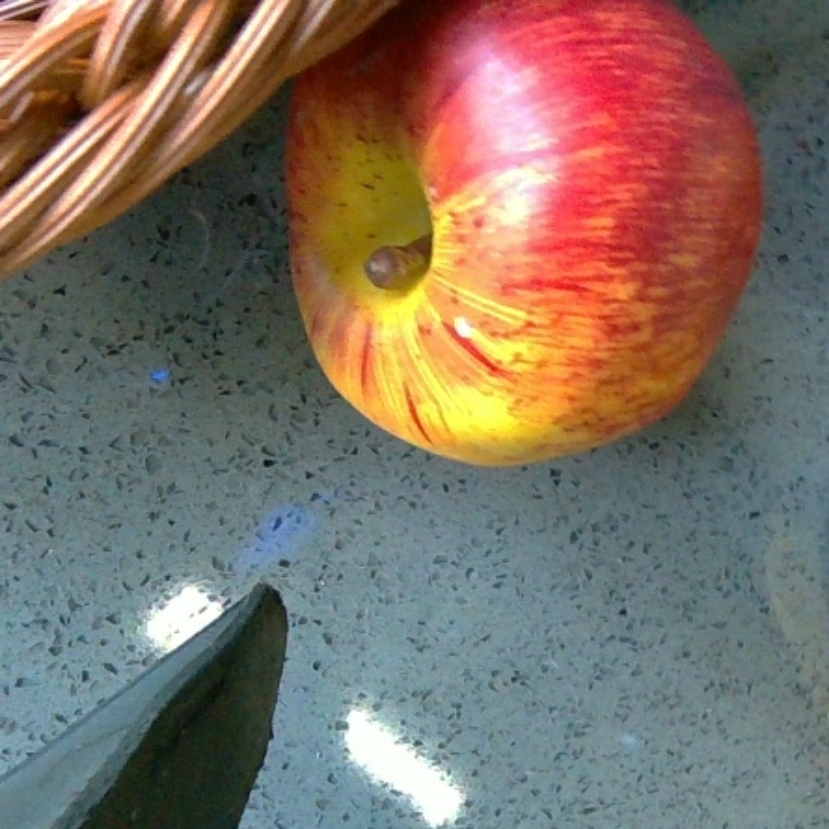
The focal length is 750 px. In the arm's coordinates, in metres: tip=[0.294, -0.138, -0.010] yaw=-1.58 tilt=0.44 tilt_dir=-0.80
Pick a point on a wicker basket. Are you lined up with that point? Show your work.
Wicker basket: pixel (86, 110)
Where the gripper would land: (448, 482)
Gap right in the picture: about -0.056 m
Gap up in the picture: about 0.059 m
Picture right, in the arm's axes = (cos(yaw), sin(yaw)) = (cos(-1.58), sin(-1.58)) = (-0.009, -1.000)
Picture up, in the arm's axes = (-sin(yaw), cos(yaw)) = (1.000, -0.009)
Move = gap right * picture right + gap up * picture up = -0.056 * (-0.009, -1.000) + 0.059 * (1.000, -0.009) = (0.060, 0.055) m
Goal = tip + move = (0.294, -0.138) + (0.060, 0.055) = (0.354, -0.083) m
Distance to move = sqrt(0.060^2 + 0.055^2) = 0.081 m
Lined up (within 0.02 m)? 0.081 >= 0.02, so no
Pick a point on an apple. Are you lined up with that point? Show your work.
Apple: pixel (522, 224)
Where the gripper would land: (448, 482)
Gap right in the picture: about -0.011 m (measured in the arm's xy plane; from this camera angle, the point appears right of the landing spot)
Gap up in the picture: about 0.050 m
Picture right, in the arm's axes = (cos(yaw), sin(yaw)) = (cos(-1.58), sin(-1.58)) = (-0.009, -1.000)
Picture up, in the arm's axes = (-sin(yaw), cos(yaw)) = (1.000, -0.009)
Move = gap right * picture right + gap up * picture up = -0.011 * (-0.009, -1.000) + 0.050 * (1.000, -0.009) = (0.050, 0.011) m
Goal = tip + move = (0.294, -0.138) + (0.050, 0.011) = (0.344, -0.127) m
Distance to move = sqrt(0.050^2 + 0.011^2) = 0.051 m
Lined up (within 0.02 m)? 0.051 >= 0.02, so no
